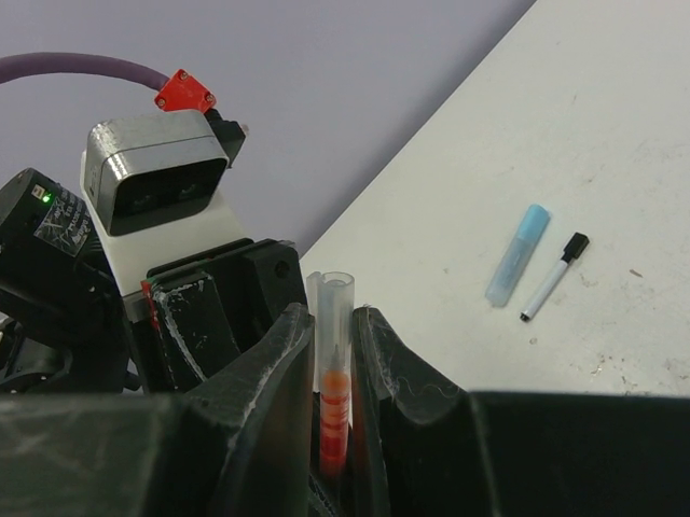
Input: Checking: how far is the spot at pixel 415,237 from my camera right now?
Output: 61.0 cm
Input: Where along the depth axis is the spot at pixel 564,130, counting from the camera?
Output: 55.6 cm
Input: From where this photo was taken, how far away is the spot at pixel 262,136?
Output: 63.2 cm
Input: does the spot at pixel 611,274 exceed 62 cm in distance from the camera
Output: no
